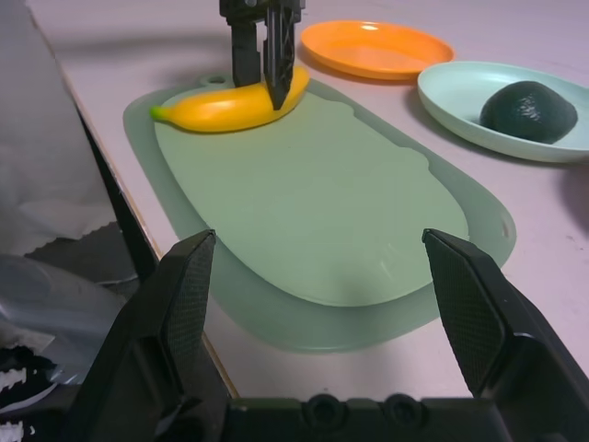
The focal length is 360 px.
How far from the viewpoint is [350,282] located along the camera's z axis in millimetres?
207

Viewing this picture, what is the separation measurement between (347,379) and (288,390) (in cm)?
2.8

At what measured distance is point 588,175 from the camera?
0.299 meters

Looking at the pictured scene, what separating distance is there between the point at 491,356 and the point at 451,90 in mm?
379

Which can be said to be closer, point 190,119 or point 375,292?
point 375,292

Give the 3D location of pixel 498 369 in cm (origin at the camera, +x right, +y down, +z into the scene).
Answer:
(4.6, 3.3, 7.9)

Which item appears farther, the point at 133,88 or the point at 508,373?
the point at 133,88

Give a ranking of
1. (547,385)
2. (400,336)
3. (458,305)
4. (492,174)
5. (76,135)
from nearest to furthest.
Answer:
1. (547,385)
2. (458,305)
3. (400,336)
4. (492,174)
5. (76,135)

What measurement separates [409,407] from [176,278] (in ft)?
0.204

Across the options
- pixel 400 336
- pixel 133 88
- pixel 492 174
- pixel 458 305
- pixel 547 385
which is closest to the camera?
pixel 547 385

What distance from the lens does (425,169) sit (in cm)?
29.1

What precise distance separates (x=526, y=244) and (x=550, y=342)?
7.73 inches

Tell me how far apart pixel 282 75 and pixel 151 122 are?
0.123 m

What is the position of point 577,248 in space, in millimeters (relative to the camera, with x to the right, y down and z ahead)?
(192, 18, 239)

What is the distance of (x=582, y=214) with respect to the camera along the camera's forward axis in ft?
0.867

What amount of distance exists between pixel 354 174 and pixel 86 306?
320 mm

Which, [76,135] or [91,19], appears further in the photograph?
[76,135]

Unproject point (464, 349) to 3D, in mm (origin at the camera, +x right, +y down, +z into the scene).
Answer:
(46, 34, 95)

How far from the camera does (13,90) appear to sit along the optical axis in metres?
1.062

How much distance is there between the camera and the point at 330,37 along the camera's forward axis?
50.1 cm

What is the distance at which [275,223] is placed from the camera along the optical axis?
0.780 ft

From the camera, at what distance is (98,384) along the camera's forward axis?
67mm

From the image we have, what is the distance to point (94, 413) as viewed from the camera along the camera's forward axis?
6.2 cm
